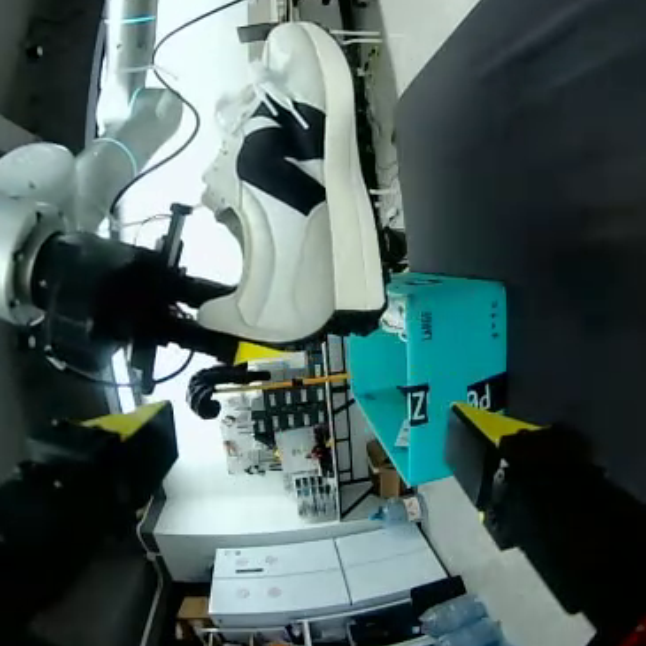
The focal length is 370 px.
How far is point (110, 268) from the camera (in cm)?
19.9
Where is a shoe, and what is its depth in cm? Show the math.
Pixel: (287, 190)
Edges: (207, 184), (363, 184)
Span in the image = 363 - 207 = 156 px
Actual span ≈ 10.9 cm
Distance = focal length × actual span / span in the image = 370 × 10.9 / 156 = 25.9 cm
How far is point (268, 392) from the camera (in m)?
2.891
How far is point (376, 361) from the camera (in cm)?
85.6
